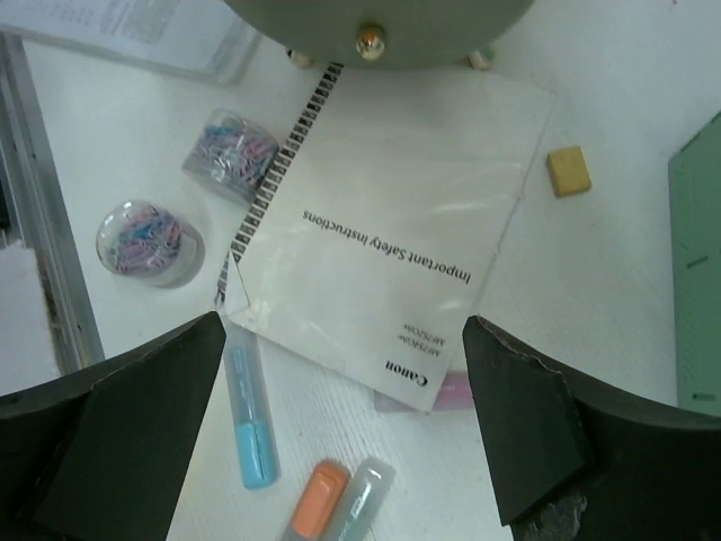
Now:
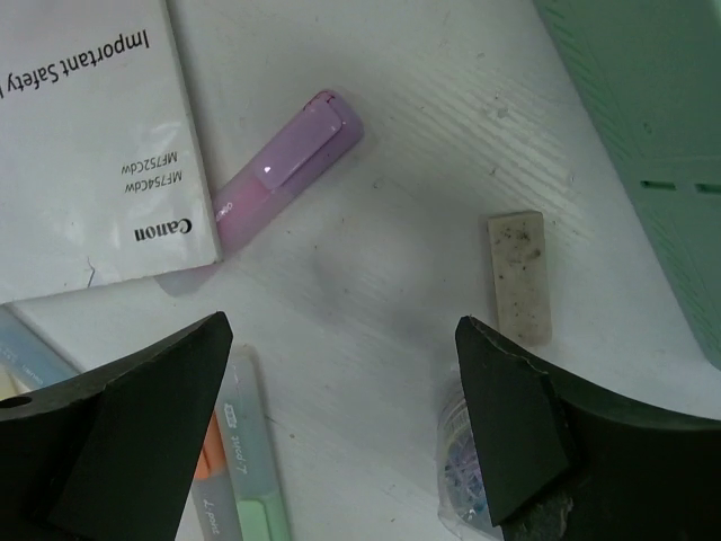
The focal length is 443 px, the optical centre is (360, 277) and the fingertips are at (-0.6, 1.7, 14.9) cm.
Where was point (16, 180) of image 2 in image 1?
[338, 286]
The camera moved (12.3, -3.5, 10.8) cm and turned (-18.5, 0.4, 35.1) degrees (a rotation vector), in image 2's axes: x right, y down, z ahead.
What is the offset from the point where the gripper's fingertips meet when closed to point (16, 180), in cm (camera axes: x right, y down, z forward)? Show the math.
Same point in image 1: (338, 286)
Lens distortion: small
With the camera's turn undone = (338, 286) rotated by (18.5, -0.4, -35.1) degrees = (300, 161)
Disparity in x = 300 - 16 = 284 px
Pixels from centre = 300 - 360 = -60 px
Depth = (focal length * move right - pixels from centre * move ahead) / disparity = (443 * 12.3 - (-60) * 10.8) / 284 = (5448.9 - (-648)) / 284 = 6096.9 / 284 = 21.5 cm
Right of the camera: about -17.0 cm
Down from the camera: about -4.7 cm
From the fingertips = (right, down, depth) - fingertips = (-17.0, -4.7, 21.5) - (-0.6, 1.7, 14.9) = (-16.4, -6.4, 6.6) cm
Between the fingers? no
